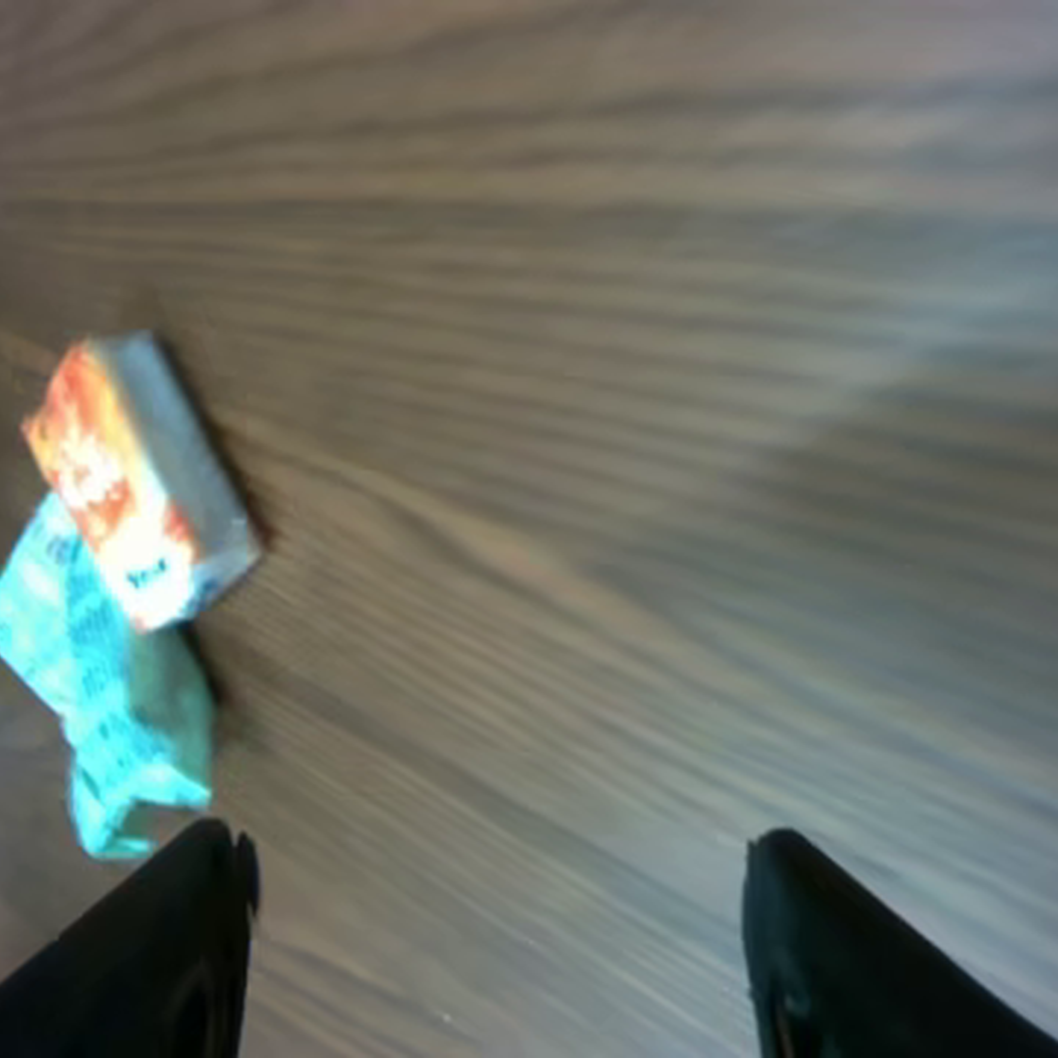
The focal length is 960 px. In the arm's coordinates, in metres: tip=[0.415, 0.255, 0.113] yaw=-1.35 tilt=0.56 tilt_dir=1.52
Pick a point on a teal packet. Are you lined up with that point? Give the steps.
Teal packet: pixel (113, 677)
Spot straight below the gripper: (826, 563)
Gap right in the picture ≈ -0.204 m
Gap up in the picture ≈ -0.067 m
Picture right, in the arm's axes = (cos(yaw), sin(yaw)) = (cos(-1.35), sin(-1.35)) = (0.219, -0.976)
Picture up, in the arm's axes = (-sin(yaw), cos(yaw)) = (0.976, 0.219)
Move = gap right · picture right + gap up · picture up = -0.204 · (0.219, -0.976) + (-0.067) · (0.976, 0.219) = (-0.110, 0.184) m
New position = tip + move = (0.415, 0.255) + (-0.110, 0.184) = (0.305, 0.439) m
Length of the move = √((-0.110)² + 0.184²) = 0.214 m
Lined up (within 0.02 m)? 0.214 ≥ 0.02, so no
